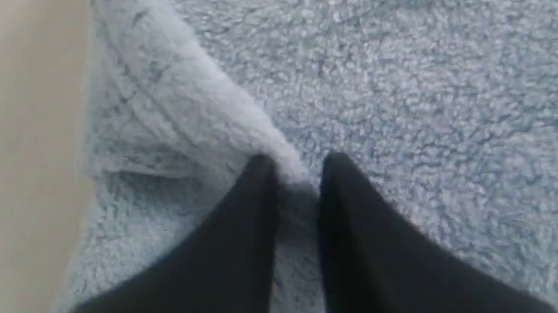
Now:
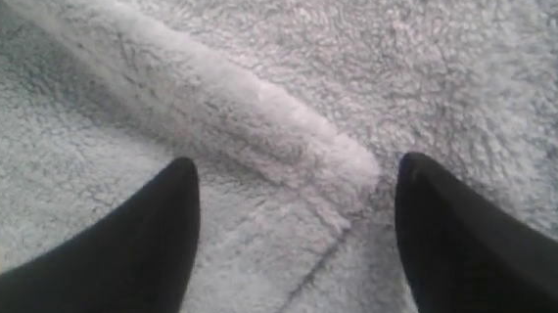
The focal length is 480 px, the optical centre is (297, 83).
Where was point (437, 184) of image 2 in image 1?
on the gripper
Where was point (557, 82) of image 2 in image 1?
out of view
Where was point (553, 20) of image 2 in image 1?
out of view
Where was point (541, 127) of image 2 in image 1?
out of view
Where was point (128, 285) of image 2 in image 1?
on the gripper
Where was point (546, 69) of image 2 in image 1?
out of view
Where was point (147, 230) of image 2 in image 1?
on the gripper
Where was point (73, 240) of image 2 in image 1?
on the gripper
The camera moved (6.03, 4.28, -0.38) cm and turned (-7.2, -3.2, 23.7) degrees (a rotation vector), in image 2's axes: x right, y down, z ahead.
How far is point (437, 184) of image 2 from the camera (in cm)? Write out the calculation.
Same point in image 1: it moves with the camera, so can't triangulate
Estimated depth: about 9.8 cm
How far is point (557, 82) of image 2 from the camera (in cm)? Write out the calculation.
Same point in image 1: out of view, so can't triangulate
Estimated depth: about 11.4 cm
